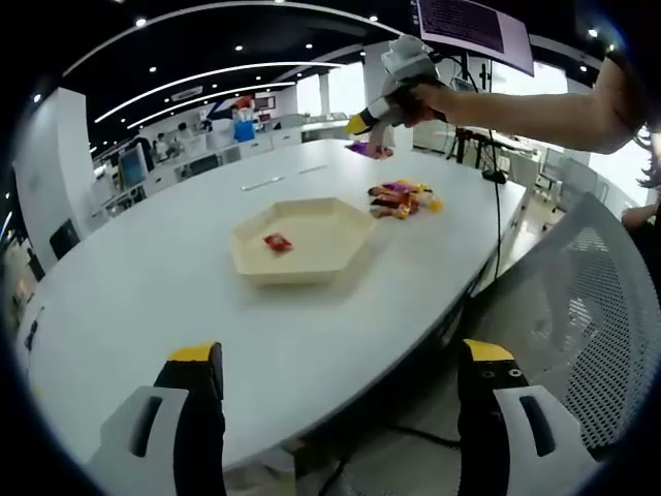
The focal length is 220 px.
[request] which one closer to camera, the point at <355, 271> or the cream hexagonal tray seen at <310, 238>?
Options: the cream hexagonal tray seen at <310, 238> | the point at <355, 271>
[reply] the point at <355, 271>
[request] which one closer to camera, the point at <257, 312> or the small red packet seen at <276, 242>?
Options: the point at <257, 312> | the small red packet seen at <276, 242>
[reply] the point at <257, 312>
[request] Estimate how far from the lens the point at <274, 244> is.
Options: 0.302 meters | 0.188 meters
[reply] 0.302 meters
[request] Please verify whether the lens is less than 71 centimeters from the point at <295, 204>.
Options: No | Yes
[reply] Yes
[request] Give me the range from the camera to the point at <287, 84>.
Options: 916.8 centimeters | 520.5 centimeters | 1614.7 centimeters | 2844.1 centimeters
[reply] 520.5 centimeters
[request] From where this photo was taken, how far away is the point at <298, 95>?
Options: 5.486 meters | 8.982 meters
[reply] 5.486 meters
